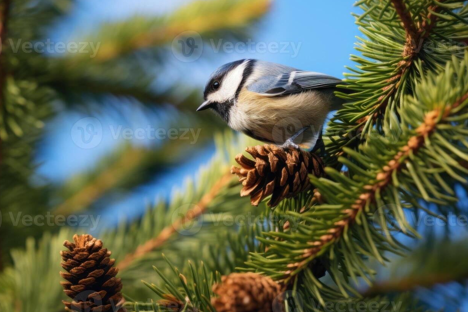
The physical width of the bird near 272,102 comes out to 5 cm.
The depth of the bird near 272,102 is 44 cm.
